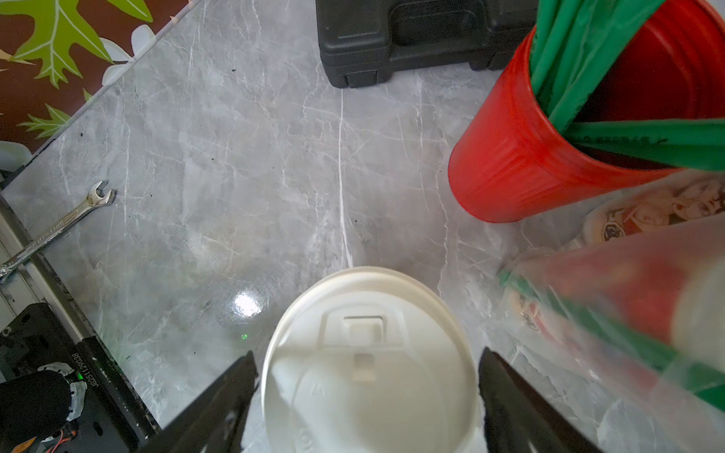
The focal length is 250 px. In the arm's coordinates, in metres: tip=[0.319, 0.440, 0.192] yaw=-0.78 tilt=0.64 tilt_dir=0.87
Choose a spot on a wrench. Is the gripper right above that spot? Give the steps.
Wrench: at (94, 200)
Spot straight below the gripper: (362, 371)
Offset right in the picture ≈ -0.332 m
Offset up in the picture ≈ 0.111 m
Picture right, in the arm's axes = (cos(yaw), sin(yaw)) = (cos(-0.78), sin(-0.78)) = (0.711, -0.703)
Picture up, in the arm's axes = (-sin(yaw), cos(yaw)) = (0.703, 0.711)
Move = offset right × picture right + offset up × picture up = -0.332 × (0.711, -0.703) + 0.111 × (0.703, 0.711) = (-0.158, 0.312) m
New position = tip + move = (0.319, 0.440) + (-0.158, 0.312) = (0.161, 0.752) m
Length of the move = √((-0.158)² + 0.312²) = 0.350 m
Lined up (within 0.02 m)? 0.350 ≥ 0.02, so no
